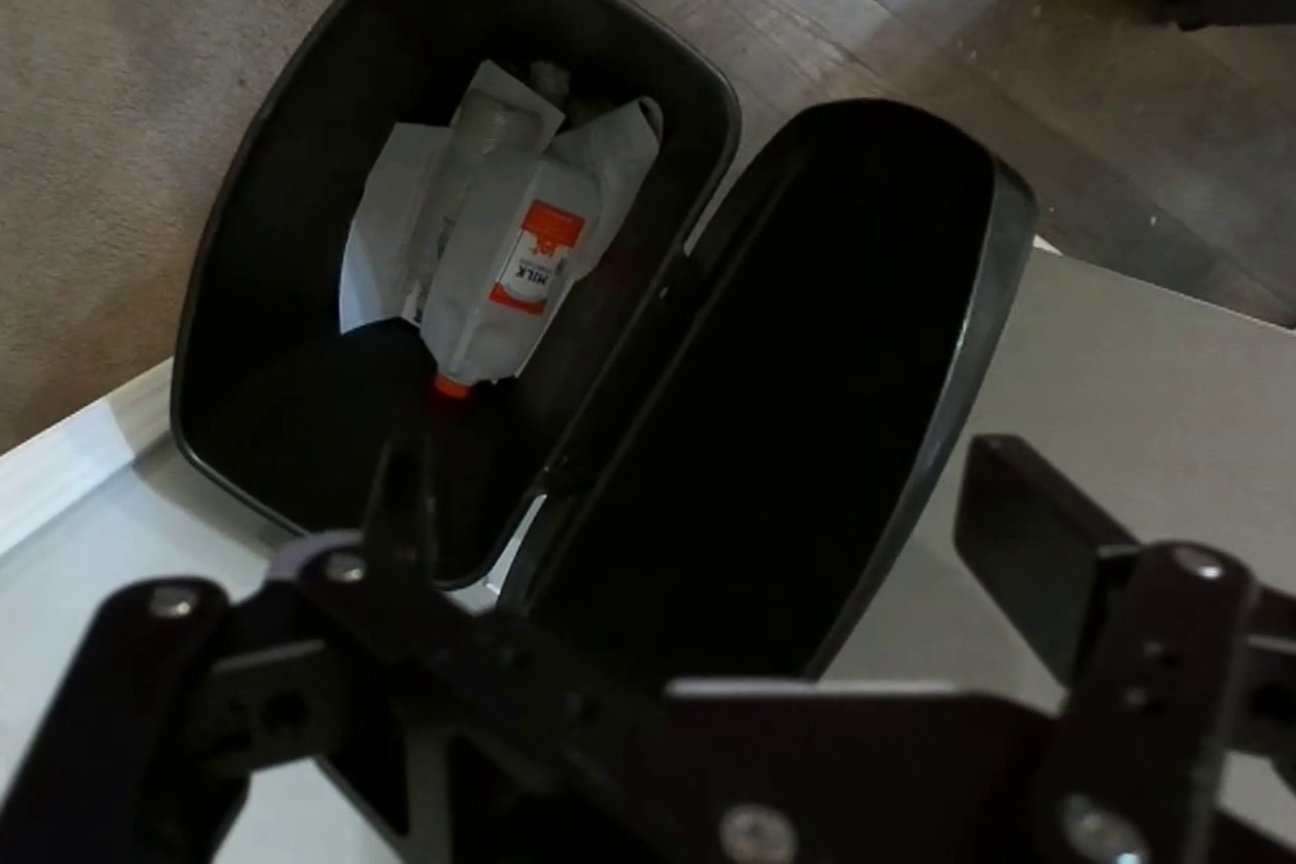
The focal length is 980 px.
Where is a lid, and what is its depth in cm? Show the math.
Location: (771, 400)
Edge pixels: (664, 677), (938, 117)
Size in pixels = √((938 - 664)² + (677 - 117)²) = 623 px
Physical size ≈ 28.7 cm
Depth = focal length × physical size / size in pixels = 980 × 28.7 / 623 = 45.1 cm
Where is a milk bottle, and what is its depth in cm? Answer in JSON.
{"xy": [516, 265], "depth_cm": 90.5}
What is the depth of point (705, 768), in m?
0.076
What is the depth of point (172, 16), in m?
1.119
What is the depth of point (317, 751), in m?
0.117
